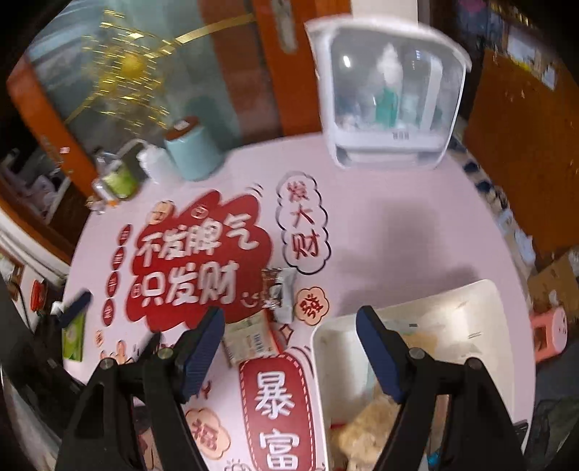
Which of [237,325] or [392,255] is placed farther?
[392,255]

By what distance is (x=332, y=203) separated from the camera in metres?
0.391

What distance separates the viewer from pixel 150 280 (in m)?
0.374

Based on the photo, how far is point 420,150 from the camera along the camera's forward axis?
1.129ft

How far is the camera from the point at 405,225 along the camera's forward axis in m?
0.347

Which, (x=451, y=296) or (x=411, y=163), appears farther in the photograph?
(x=411, y=163)

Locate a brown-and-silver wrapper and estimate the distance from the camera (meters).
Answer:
(279, 290), 0.313 meters

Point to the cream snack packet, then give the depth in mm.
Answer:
(250, 341), 283 mm

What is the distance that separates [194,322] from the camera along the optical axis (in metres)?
0.323

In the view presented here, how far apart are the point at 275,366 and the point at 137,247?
39.8cm

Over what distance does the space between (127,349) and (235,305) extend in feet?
0.828

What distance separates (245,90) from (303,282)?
18.03 inches

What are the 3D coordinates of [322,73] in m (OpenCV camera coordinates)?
(0.049, -0.268, 0.255)

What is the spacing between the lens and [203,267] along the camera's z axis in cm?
37.0

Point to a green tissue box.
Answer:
(74, 341)

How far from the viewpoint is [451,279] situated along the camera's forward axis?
0.289 m

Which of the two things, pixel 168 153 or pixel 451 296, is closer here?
pixel 451 296

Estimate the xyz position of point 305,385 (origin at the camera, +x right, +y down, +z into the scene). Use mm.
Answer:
(21, 183, 258)

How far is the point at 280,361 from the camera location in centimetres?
27.9

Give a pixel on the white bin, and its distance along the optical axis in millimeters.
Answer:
[452,308], 259 millimeters

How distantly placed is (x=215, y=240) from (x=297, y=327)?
0.217 meters
